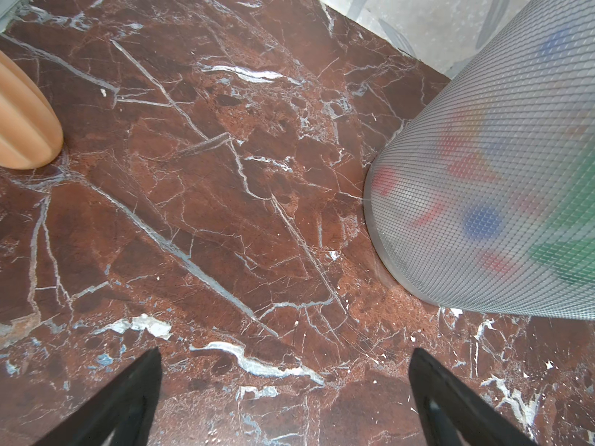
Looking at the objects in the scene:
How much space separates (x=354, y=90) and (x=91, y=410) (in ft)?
1.298

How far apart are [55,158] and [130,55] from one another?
0.420 feet

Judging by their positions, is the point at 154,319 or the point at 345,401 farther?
the point at 345,401

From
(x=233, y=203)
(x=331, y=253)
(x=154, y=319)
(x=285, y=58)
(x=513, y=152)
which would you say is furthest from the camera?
(x=285, y=58)

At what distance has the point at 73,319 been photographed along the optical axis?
7.23 inches

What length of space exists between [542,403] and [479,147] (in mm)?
337

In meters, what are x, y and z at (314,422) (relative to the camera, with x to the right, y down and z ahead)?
(0.014, 0.167, 0.225)

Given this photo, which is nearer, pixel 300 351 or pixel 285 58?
pixel 300 351

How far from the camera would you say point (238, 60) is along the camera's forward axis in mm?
304

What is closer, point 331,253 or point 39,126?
point 39,126

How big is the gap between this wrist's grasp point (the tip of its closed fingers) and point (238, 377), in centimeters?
14.7

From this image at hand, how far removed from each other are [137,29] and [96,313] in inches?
10.97

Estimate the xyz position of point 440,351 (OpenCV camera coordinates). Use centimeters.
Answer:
(16.1, 13.6, 29.2)

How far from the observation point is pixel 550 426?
0.318 metres

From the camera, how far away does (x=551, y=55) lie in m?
0.148

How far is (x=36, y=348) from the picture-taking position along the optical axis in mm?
172

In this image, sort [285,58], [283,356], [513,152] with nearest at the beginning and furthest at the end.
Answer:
[513,152]
[283,356]
[285,58]

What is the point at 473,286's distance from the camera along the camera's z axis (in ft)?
0.739

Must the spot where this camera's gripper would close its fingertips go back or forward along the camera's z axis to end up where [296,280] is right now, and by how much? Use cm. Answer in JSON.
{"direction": "forward", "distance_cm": 16.1}

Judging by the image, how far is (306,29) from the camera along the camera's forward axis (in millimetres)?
360

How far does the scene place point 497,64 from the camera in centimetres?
18.4

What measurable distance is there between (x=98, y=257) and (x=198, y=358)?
11.4cm

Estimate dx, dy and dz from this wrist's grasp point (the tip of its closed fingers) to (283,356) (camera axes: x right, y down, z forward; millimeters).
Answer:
(-7, 65, 137)

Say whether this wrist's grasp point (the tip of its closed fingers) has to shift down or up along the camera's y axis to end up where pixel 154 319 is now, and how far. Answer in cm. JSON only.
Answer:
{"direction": "down", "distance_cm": 2.5}

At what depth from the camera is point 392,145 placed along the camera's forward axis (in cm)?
30.1

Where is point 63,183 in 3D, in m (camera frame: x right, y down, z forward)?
(-0.202, -0.031, 0.204)

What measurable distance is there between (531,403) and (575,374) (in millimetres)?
100
